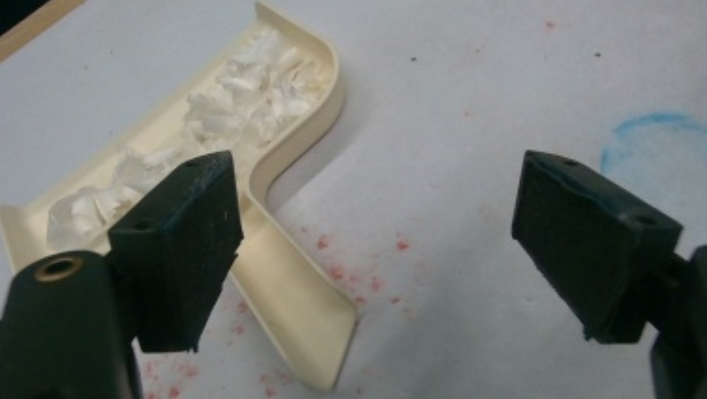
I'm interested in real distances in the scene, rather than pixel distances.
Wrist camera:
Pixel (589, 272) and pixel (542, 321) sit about 5.6 cm from each other.
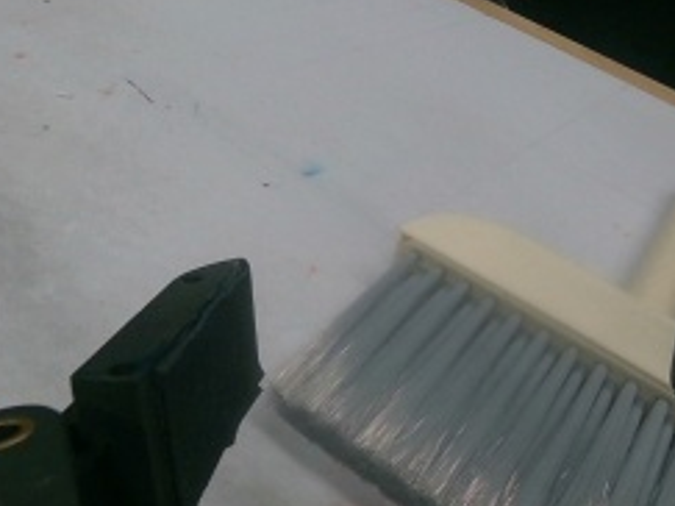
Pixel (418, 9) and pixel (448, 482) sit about 36.8 cm from each other.
